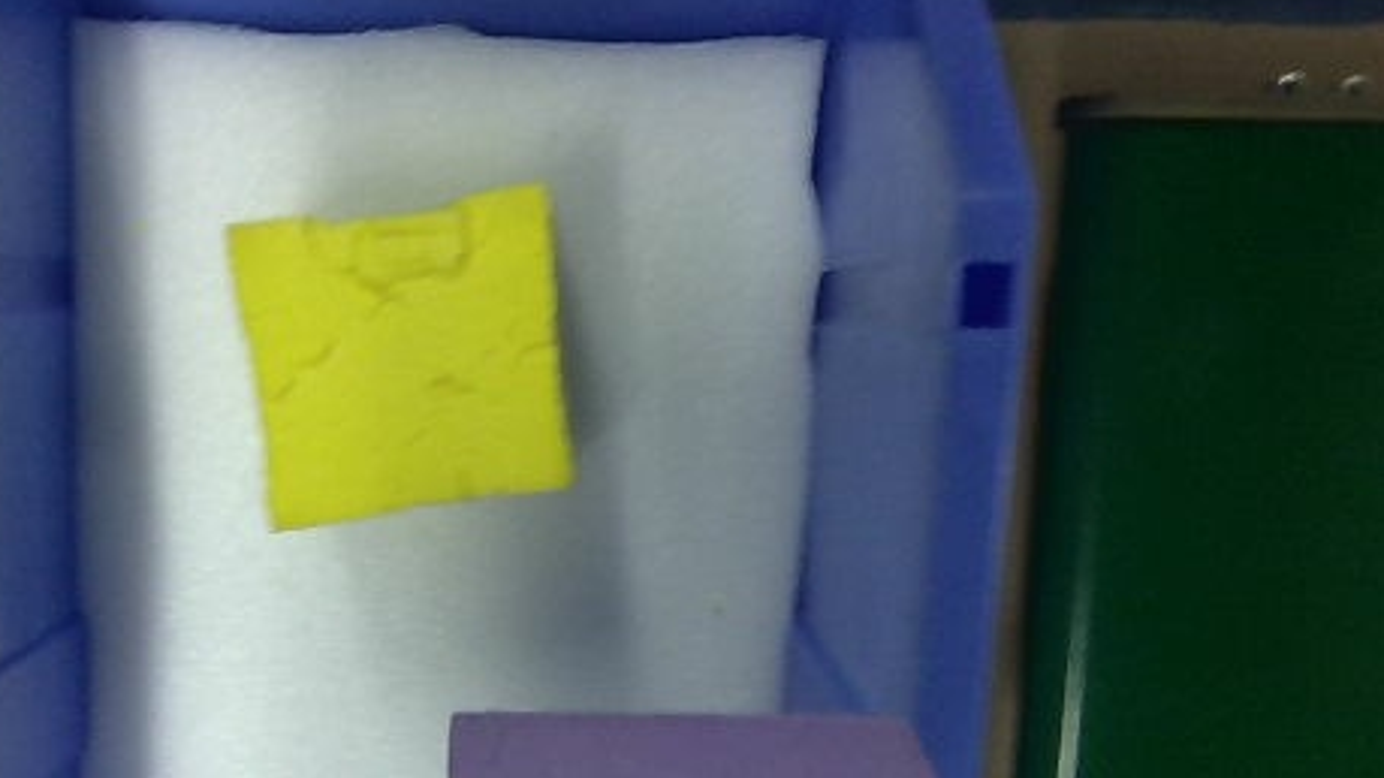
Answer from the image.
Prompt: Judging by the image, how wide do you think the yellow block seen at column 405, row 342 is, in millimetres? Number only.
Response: 64

